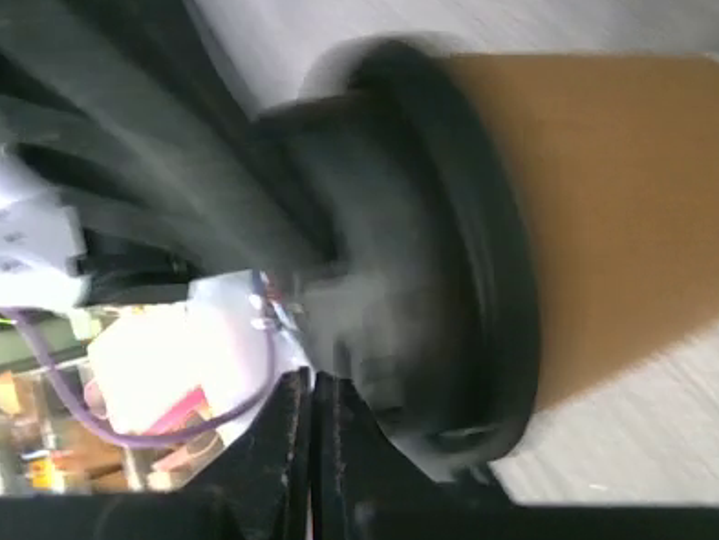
Looking at this photo, what's the depth of pixel [694, 378]? Round it.
21 centimetres.
Looking at this photo, what's the depth of pixel [375, 55]? Round it.
13 centimetres.
Looking at this photo, what's the depth of pixel [655, 449]? Round it.
23 centimetres.
